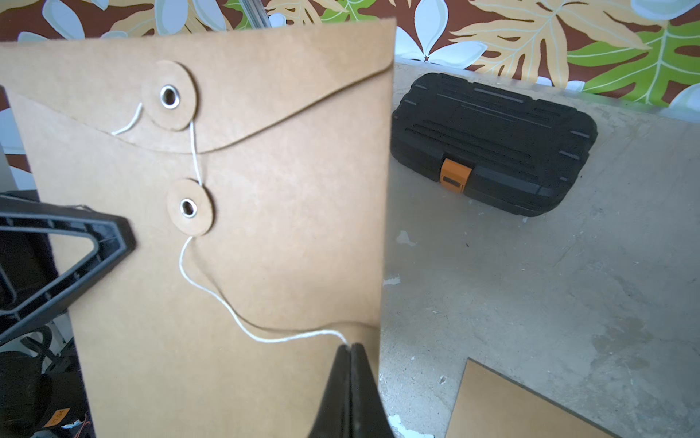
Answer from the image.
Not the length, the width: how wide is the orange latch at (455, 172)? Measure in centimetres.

3.6 cm.

